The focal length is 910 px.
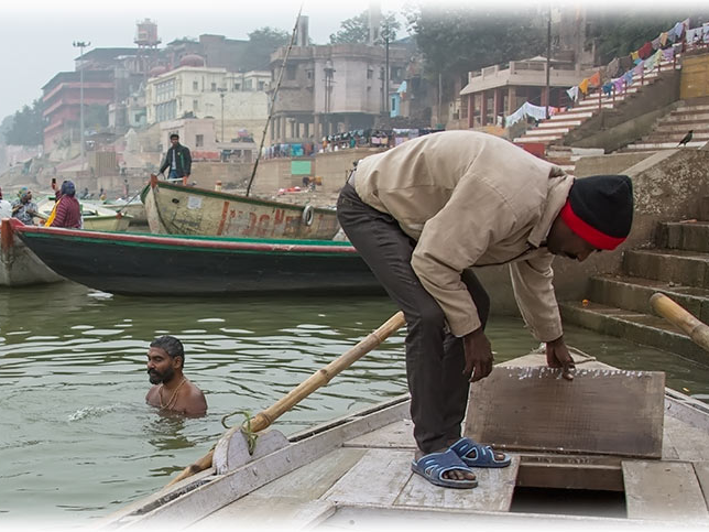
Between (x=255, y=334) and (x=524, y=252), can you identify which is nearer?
(x=524, y=252)

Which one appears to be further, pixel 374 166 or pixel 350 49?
pixel 350 49

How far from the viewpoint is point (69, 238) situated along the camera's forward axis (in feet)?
35.3

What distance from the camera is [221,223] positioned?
45.4 ft

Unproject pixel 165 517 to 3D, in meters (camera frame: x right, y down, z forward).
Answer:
(-0.53, 0.71, 2.56)

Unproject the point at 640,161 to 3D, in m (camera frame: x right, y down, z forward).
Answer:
(3.19, -1.17, 10.21)

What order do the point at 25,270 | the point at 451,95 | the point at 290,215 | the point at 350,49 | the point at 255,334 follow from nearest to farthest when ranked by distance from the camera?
the point at 255,334 < the point at 25,270 < the point at 290,215 < the point at 451,95 < the point at 350,49

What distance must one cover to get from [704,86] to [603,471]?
20965mm

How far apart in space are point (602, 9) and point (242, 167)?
2466 cm

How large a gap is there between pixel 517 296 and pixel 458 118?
1762 inches

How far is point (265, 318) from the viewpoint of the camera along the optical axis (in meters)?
9.78

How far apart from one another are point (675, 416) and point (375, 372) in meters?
3.11

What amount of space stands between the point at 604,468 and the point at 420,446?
0.70 meters

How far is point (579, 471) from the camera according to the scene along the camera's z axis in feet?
11.1

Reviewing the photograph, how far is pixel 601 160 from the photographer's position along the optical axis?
10966 mm

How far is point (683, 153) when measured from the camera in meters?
9.41

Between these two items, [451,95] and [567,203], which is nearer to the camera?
[567,203]

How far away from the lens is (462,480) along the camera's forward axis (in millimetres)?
3101

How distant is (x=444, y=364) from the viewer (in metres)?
3.26

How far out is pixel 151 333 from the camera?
29.1ft

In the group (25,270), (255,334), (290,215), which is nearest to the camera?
(255,334)

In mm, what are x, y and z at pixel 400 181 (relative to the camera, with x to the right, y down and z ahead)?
(162, -301, 3223)

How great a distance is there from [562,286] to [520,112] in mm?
25505
